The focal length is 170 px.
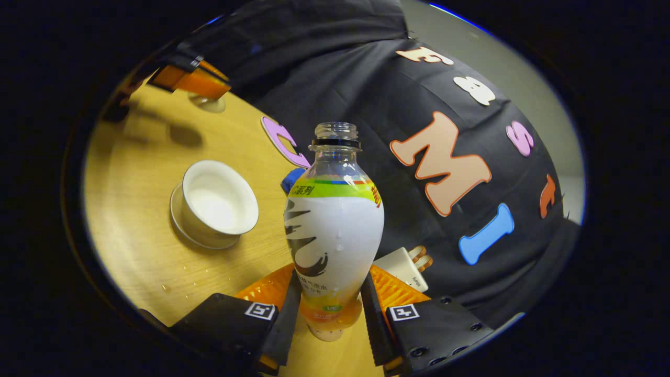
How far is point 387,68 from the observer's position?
653 millimetres

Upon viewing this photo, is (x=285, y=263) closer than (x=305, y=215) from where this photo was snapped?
No

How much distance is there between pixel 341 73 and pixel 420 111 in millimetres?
493

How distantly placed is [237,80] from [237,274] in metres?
0.975

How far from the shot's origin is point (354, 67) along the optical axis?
0.690m

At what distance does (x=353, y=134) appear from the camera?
0.091 metres

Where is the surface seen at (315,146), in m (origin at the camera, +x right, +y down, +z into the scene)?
(-0.011, -0.029, 0.090)

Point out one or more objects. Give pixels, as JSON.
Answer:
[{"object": "water bottle", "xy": [333, 230]}]

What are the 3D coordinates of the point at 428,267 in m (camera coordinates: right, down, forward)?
(0.370, 0.335, 0.530)

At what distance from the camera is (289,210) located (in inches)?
3.37

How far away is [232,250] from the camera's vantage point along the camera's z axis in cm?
20.0

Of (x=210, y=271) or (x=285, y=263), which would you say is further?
(x=285, y=263)

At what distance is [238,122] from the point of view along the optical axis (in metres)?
0.469

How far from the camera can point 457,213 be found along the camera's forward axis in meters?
0.517

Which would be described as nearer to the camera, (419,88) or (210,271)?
(210,271)

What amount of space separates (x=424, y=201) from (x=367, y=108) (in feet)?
1.736

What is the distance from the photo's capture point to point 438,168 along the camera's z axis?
1.780 ft

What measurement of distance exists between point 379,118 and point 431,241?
24.20 inches
